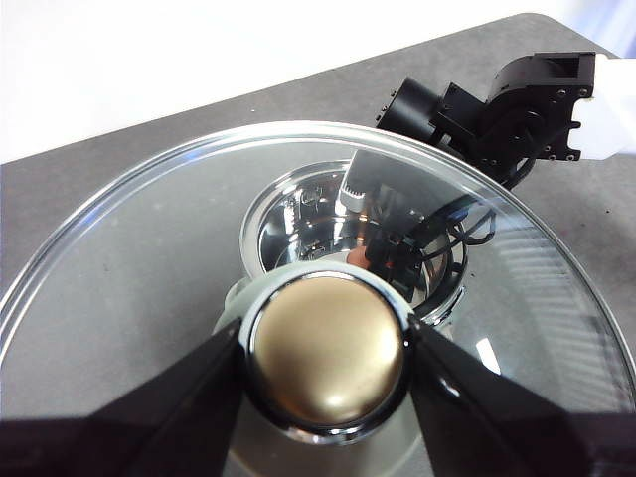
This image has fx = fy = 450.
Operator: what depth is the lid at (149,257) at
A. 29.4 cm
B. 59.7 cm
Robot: B. 59.7 cm
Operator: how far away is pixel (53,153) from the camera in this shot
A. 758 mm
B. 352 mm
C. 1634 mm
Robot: A. 758 mm
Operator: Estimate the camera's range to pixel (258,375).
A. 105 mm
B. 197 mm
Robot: A. 105 mm
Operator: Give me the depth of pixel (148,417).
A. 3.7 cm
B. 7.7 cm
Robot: B. 7.7 cm
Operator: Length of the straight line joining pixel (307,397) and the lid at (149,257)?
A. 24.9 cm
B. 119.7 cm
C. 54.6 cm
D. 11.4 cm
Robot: C. 54.6 cm
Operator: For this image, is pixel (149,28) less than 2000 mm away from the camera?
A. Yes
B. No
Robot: A. Yes
